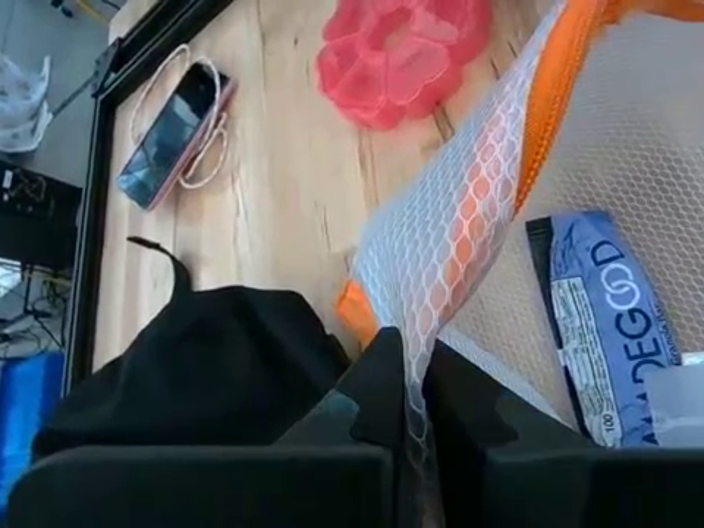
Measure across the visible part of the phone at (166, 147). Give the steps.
Actual span: about 14.0 cm
Opposite edges: (132, 200), (212, 78)
Span in the image = sqrt((212 - 132)^2 + (200 - 78)^2) = 146 px
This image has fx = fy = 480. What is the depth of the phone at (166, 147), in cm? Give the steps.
Distance from the camera = focal length * actual span / span in the image = 480 * 14.0 / 146 = 46.0 cm
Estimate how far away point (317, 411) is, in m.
0.068
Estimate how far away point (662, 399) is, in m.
0.183
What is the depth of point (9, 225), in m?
2.109
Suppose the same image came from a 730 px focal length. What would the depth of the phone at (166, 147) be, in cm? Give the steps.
Distance from the camera = focal length * actual span / span in the image = 730 * 14.0 / 146 = 70.0 cm
